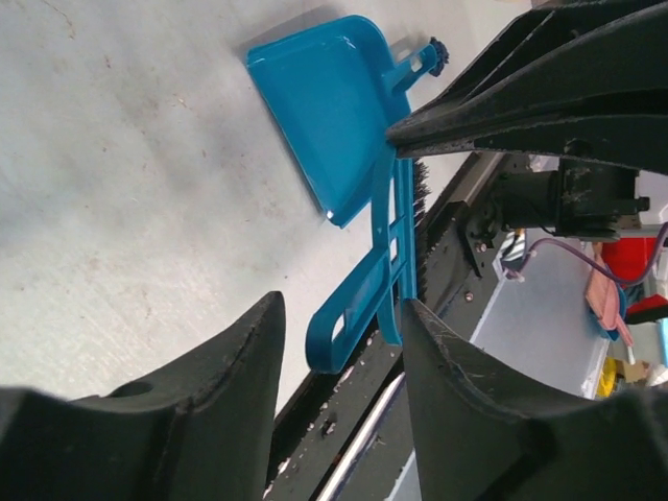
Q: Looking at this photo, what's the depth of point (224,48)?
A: 10.4 inches
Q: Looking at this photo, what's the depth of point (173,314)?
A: 9.5 inches
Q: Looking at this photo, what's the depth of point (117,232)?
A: 8.7 inches
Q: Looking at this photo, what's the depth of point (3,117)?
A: 7.4 inches
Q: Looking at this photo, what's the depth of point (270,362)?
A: 4.3 inches
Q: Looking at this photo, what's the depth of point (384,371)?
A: 14.6 inches
